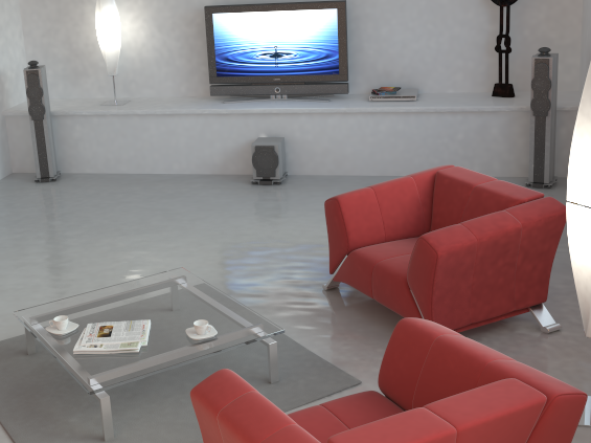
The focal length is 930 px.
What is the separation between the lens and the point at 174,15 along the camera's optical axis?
9.11 m

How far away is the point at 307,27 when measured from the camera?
866 centimetres

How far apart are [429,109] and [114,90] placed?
3.13 meters

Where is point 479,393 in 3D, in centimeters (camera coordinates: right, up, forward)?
(64, -60, 332)

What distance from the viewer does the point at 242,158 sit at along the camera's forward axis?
29.0 feet

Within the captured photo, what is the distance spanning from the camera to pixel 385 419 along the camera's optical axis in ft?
10.4

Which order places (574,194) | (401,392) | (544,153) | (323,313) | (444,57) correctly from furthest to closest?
(444,57), (544,153), (323,313), (574,194), (401,392)

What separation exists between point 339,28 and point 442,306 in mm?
4180

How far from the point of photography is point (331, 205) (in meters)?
5.79

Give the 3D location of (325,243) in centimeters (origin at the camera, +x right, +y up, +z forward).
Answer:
(22, -16, 696)

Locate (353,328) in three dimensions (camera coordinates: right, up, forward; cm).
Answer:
(34, -63, 556)

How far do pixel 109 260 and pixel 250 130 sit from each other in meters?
2.43

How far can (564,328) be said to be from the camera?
5.47 metres

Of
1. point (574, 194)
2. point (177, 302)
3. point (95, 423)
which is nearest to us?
point (574, 194)

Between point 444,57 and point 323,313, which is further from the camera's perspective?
point 444,57

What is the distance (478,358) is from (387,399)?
53 centimetres

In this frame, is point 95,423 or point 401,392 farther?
point 95,423

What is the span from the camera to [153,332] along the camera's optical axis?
490 cm

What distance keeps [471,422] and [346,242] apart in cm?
266

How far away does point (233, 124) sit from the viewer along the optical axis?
344 inches

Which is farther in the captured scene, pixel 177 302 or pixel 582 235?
pixel 177 302

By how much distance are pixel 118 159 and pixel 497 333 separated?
481cm

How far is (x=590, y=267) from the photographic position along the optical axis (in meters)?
4.28
